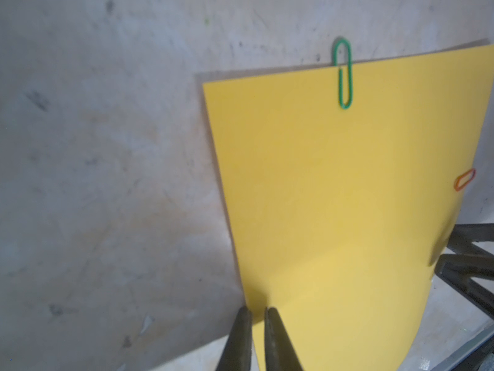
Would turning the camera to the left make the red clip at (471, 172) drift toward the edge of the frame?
yes
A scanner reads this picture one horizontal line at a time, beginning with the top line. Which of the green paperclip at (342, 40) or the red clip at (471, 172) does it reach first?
the green paperclip
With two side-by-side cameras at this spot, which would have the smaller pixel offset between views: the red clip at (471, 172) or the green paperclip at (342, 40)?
the red clip
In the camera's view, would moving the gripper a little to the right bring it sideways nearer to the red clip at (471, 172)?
yes
